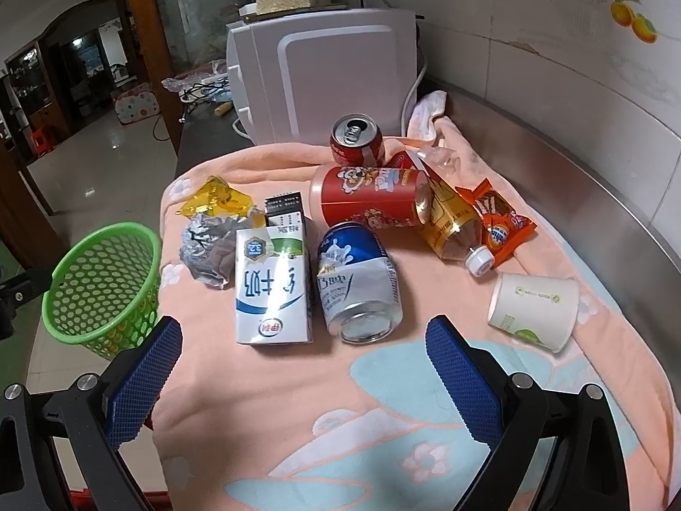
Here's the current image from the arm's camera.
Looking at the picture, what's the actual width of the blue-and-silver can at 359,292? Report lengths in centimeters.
7.1 centimeters
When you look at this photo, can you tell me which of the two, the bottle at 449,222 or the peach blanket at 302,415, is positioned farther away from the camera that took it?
the bottle
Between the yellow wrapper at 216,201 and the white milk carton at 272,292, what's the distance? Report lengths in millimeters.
139 millimeters
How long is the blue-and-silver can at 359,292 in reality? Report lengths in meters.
0.118 meters
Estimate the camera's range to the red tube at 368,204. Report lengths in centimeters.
29.2 centimeters
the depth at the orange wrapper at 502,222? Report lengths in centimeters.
29.4 centimeters
